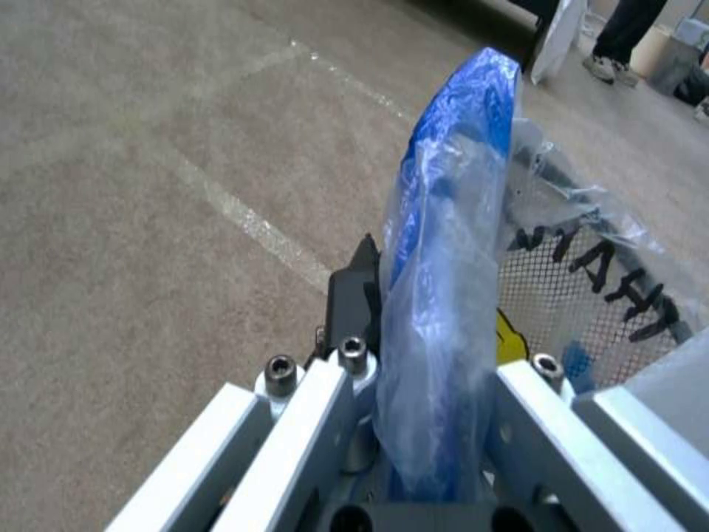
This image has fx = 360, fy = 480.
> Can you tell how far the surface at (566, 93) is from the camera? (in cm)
176.9 cm
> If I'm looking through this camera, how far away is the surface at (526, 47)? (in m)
1.919 m
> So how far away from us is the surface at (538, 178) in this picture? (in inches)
6.7 in
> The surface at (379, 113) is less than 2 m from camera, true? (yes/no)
yes
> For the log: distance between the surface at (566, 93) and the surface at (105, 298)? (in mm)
2006 mm
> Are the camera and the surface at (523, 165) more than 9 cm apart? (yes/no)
yes
